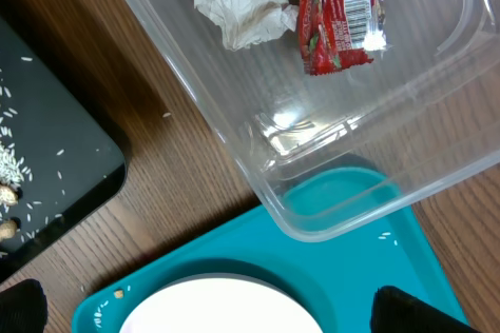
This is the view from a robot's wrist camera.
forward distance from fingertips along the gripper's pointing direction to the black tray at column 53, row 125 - 6.8 inches
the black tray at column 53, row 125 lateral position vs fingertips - left: 4.6 inches
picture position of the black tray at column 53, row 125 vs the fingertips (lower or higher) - higher
